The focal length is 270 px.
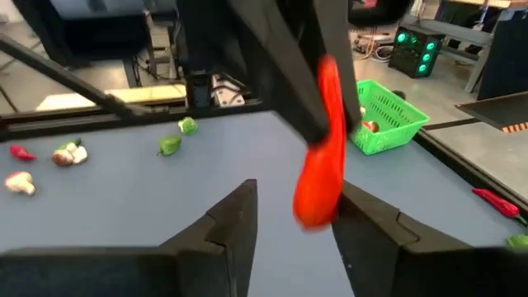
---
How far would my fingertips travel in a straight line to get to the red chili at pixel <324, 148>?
3.5 centimetres

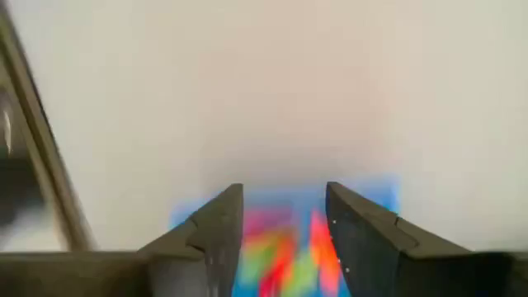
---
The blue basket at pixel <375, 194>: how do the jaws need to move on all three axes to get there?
8.4 centimetres to the right, 6.1 centimetres down and 10.3 centimetres forward

